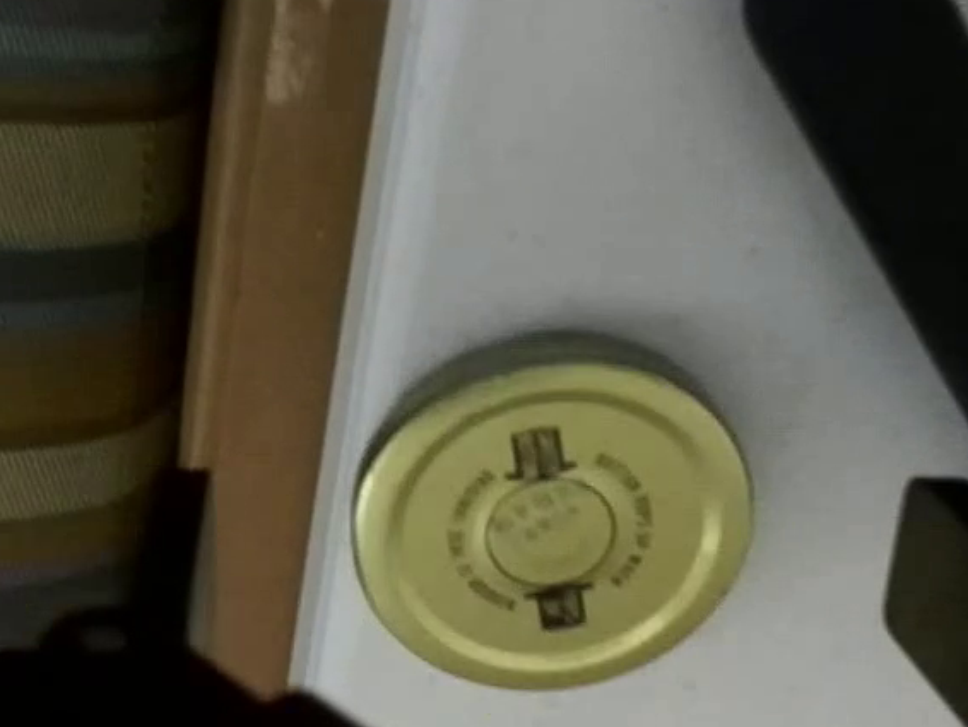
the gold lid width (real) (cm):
6.6
